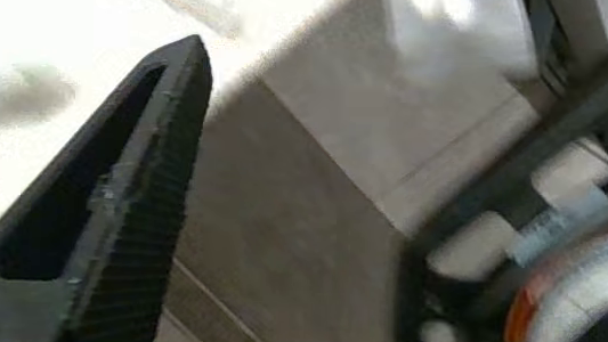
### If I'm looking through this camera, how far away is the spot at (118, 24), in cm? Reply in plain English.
In camera coordinates, the spot at (118, 24) has a depth of 24.0 centimetres.

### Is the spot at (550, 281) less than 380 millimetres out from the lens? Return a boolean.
true

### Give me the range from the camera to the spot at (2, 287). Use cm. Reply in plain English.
Relative to the camera, the spot at (2, 287) sits at a depth of 7.8 centimetres.

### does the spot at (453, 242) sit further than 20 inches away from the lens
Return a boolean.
false

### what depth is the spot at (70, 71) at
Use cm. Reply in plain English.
Along the camera's viewing axis, the spot at (70, 71) is 24.9 centimetres out.

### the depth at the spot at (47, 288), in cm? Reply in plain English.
From the viewpoint of this photo, the spot at (47, 288) is 7.9 centimetres away.

